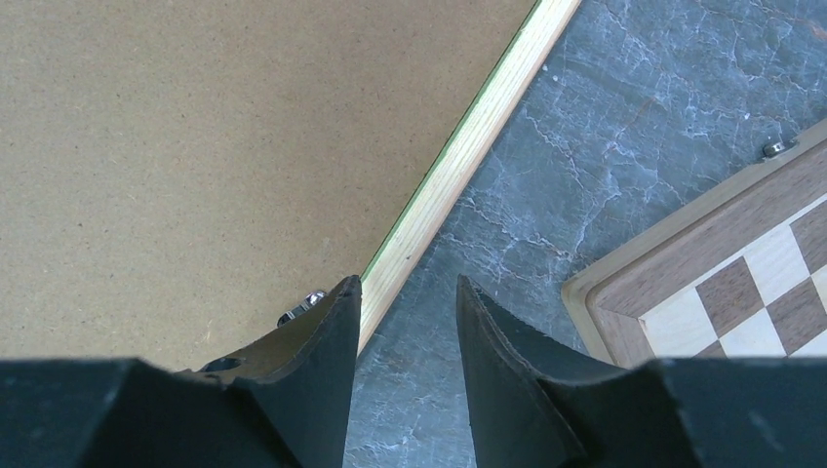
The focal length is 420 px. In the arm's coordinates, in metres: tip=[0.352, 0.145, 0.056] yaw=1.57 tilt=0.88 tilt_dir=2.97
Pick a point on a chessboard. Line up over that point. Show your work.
Chessboard: pixel (707, 290)
Going straight down, the gripper lands at: (394, 274)
Offset right in the picture ~ 0.150 m
Offset up in the picture ~ -0.010 m
Picture right, in the arm's axes = (cos(yaw), sin(yaw)) = (cos(1.57), sin(1.57)) = (0.001, 1.000)
Picture up, in the arm's axes = (-sin(yaw), cos(yaw)) = (-1.000, 0.001)
Move = offset right * picture right + offset up * picture up = 0.150 * (0.001, 1.000) + (-0.010) * (-1.000, 0.001) = (0.010, 0.150) m
Goal = tip + move = (0.352, 0.145) + (0.010, 0.150) = (0.362, 0.295) m
Distance to move = sqrt(0.010**2 + 0.150**2) = 0.150 m
Lined up before moving (within 0.02 m)? 0.150 >= 0.02, so no
